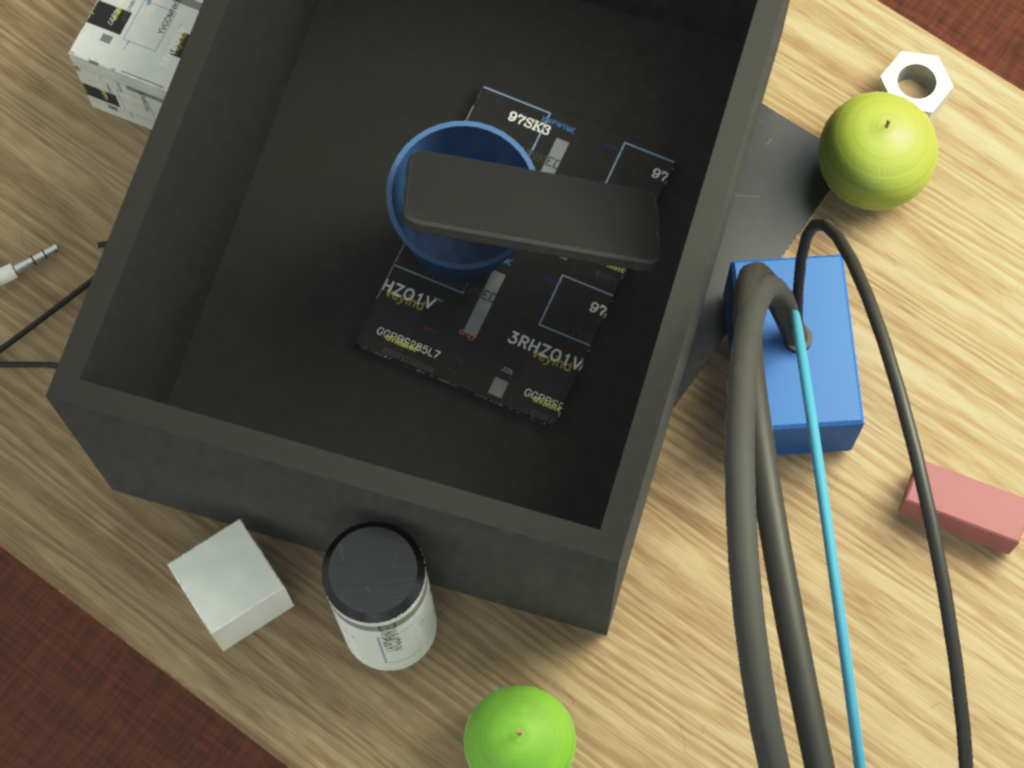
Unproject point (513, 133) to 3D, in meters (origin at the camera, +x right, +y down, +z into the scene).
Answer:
(0.001, -0.153, 1.228)

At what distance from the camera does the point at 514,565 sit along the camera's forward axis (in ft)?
3.44

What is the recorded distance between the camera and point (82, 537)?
116.1 cm

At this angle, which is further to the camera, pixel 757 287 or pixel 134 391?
pixel 134 391

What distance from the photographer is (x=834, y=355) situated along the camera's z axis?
1132 millimetres

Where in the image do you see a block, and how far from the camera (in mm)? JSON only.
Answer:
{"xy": [231, 584], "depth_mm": 1102}

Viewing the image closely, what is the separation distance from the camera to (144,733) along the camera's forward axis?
1778mm

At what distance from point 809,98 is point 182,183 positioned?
40.3 cm

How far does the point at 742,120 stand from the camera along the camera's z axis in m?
1.06

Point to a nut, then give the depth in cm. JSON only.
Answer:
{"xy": [922, 73], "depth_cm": 124.2}

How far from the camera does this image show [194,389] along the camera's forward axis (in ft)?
3.89

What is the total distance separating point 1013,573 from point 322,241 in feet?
1.48

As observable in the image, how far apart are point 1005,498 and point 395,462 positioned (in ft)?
1.15

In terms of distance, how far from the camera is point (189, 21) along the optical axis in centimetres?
119.1

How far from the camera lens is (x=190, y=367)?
1191 millimetres

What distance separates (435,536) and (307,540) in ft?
0.41

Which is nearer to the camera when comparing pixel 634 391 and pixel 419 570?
pixel 419 570

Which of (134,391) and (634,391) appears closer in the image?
(134,391)

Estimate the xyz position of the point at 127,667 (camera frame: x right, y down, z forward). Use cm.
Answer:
(-34.5, 25.4, 179.8)
